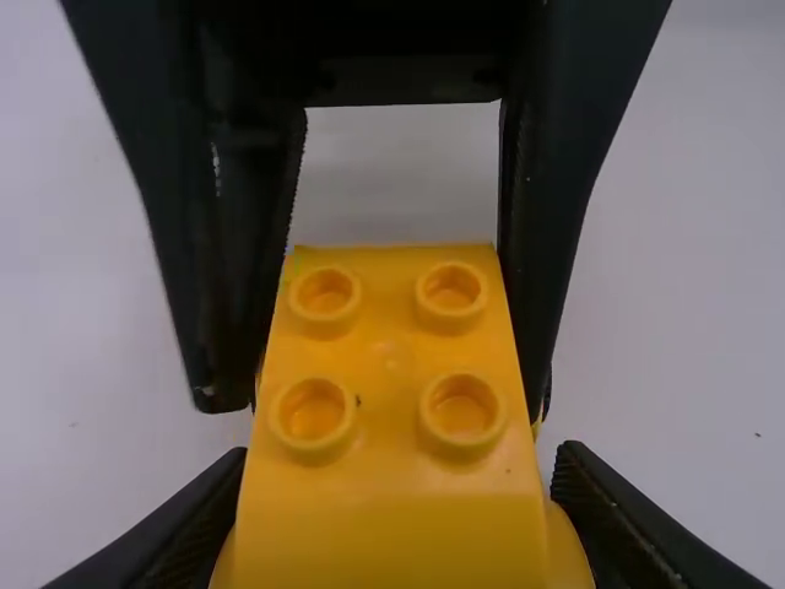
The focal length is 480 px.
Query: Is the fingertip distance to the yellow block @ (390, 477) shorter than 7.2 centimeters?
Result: Yes.
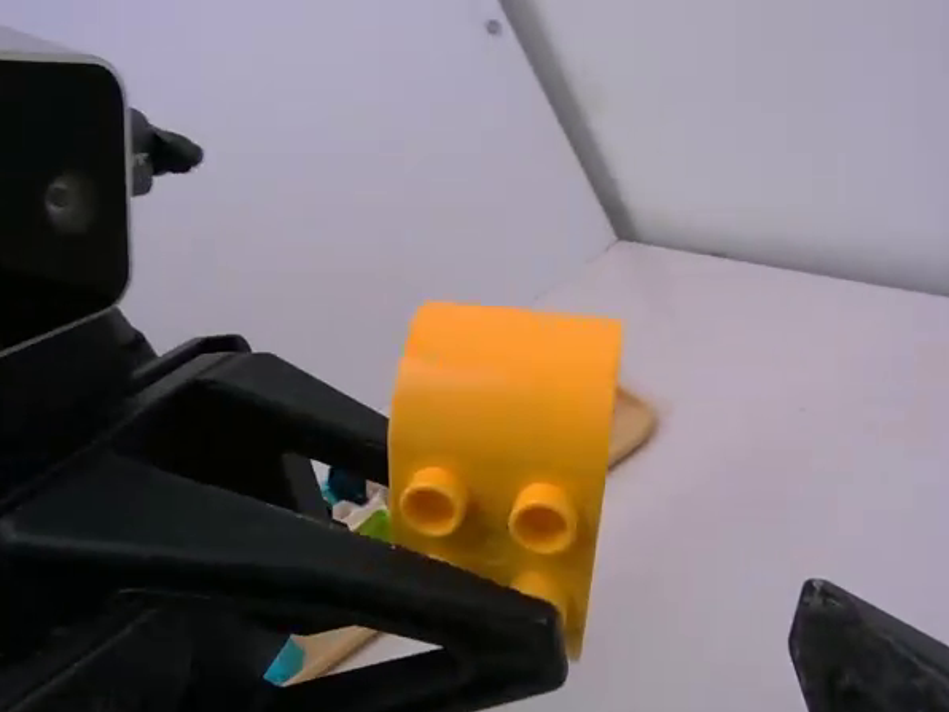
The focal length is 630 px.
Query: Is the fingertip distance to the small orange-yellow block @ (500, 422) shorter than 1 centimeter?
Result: No.
